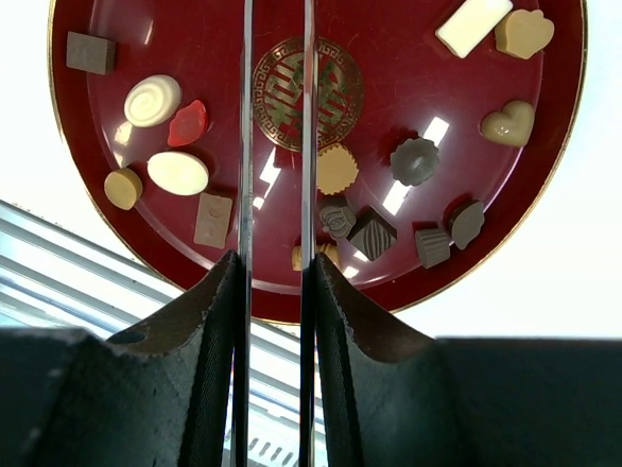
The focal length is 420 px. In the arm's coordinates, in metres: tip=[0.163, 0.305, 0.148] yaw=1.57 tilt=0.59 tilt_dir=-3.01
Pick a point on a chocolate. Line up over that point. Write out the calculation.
Chocolate: at (373, 236)
Spot straight below the gripper: (297, 182)
Error right in the image ≈ 0.050 m
Error up in the image ≈ -0.032 m
Image right, in the arm's axes = (cos(yaw), sin(yaw)) = (cos(1.57), sin(1.57)) = (0.001, 1.000)
Image up, in the arm's axes = (-sin(yaw), cos(yaw)) = (-1.000, 0.001)
Move = error right · image right + error up · image up = 0.050 · (0.001, 1.000) + (-0.032) · (-1.000, 0.001) = (0.032, 0.050) m
Goal = tip + move = (0.163, 0.305) + (0.032, 0.050) = (0.195, 0.355) m
Distance to move = √(0.032² + 0.050²) = 0.059 m
Lined up before the move (within 0.02 m)? 0.059 ≥ 0.02, so no
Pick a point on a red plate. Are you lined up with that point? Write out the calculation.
Red plate: at (170, 11)
Spot straight below the gripper: (297, 182)
Error right in the image ≈ -0.076 m
Error up in the image ≈ 0.103 m
Image right, in the arm's axes = (cos(yaw), sin(yaw)) = (cos(1.57), sin(1.57)) = (0.001, 1.000)
Image up, in the arm's axes = (-sin(yaw), cos(yaw)) = (-1.000, 0.001)
Move = error right · image right + error up · image up = -0.076 · (0.001, 1.000) + 0.103 · (-1.000, 0.001) = (-0.103, -0.076) m
Goal = tip + move = (0.163, 0.305) + (-0.103, -0.076) = (0.060, 0.229) m
Distance to move = √((-0.103)² + (-0.076)²) = 0.128 m
Lined up (within 0.02 m)? 0.128 ≥ 0.02, so no
